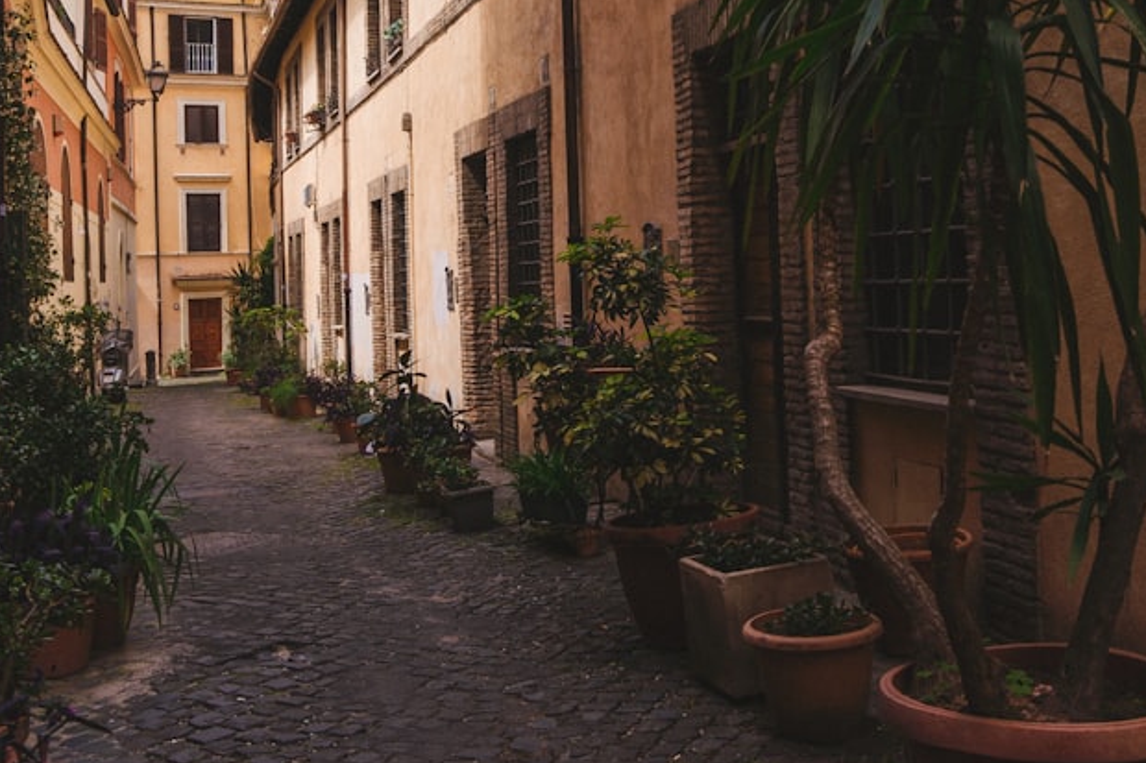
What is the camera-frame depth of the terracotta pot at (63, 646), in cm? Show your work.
Edge pixels: (34, 667), (93, 624)
True size across the line of sight ≈ 31.4 cm
Size in the image = √((93 - 34)² + (667 - 624)²) = 73 px
Focal length ≈ 1360 px
Distance from the camera = focal length · true size / size in the image = 1360 · 31.4 / 73 = 585.0 cm
